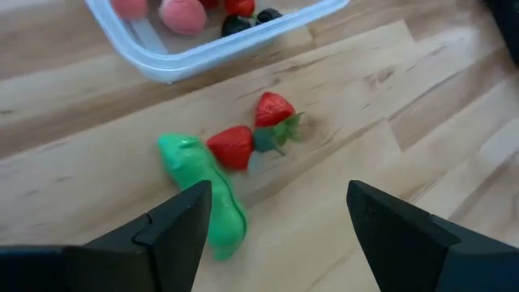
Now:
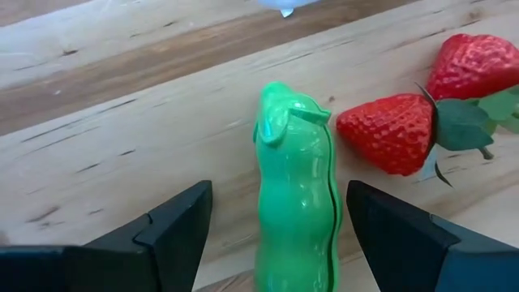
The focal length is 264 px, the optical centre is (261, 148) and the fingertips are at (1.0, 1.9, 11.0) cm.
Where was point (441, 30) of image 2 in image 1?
[262, 88]
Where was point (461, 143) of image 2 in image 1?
[264, 148]
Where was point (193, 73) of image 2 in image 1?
[110, 121]
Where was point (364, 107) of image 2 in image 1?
[218, 135]
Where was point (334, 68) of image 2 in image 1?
[202, 113]
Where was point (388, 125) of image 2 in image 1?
[229, 143]
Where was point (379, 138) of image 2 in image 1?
[226, 150]
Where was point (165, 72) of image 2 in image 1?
[91, 121]
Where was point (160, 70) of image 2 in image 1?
[86, 120]
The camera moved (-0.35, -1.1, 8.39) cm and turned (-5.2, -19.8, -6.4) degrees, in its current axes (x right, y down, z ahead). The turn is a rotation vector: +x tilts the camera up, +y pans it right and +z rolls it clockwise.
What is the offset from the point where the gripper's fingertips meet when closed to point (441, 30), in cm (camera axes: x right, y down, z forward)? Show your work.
Match in image 1: (262, 88)
Lens distortion: small
Corrected for the turn = (262, 88) rotated by (5.2, 19.8, 6.4) degrees = (367, 63)
Disparity in x = 367 - 441 = -74 px
Pixels from centre = 367 - 261 = 106 px
Depth = (focal length * move right - pixels from centre * move ahead) / disparity = (264 * (-0.35) - 106 * 8.39) / (-74) = (-92.4 - 889.34) / (-74) = -981.74 / (-74) = 13.3 cm
Right of the camera ≈ 9.2 cm
Down from the camera ≈ -6.1 cm
Offset = (right, down, depth) - fingertips = (9.2, -6.1, 13.3) - (1.0, 1.9, 11.0) = (8.2, -8.0, 2.3) cm
Is that point where the fingertips would close? no
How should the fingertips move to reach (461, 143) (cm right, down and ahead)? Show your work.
Match in image 1: (264, 148)
Lens distortion: small
Corrected for the turn = (264, 148) rotated by (5.2, 19.8, 6.4) degrees = (361, 129)
Disparity in x = 361 - 461 = -100 px
Pixels from centre = 361 - 261 = 100 px
Depth = (focal length * move right - pixels from centre * move ahead) / disparity = (264 * (-0.35) - 100 * 8.39) / (-100) = (-92.4 - 839) / (-100) = -931.4 / (-100) = 9.3 cm
Right of the camera = (x - centre x) * depth / focal length = (461 - 261) * 9.3 / 264 = 7.0 cm
Down from the camera = (y - centre y) * depth / focal length = (143 - 148) * 9.3 / 264 = -0.2 cm
Offset = (right, down, depth) - fingertips = (7.0, -0.2, 9.3) - (1.0, 1.9, 11.0) = (6.0, -2.1, -1.7) cm
Is that point where the fingertips would close? no
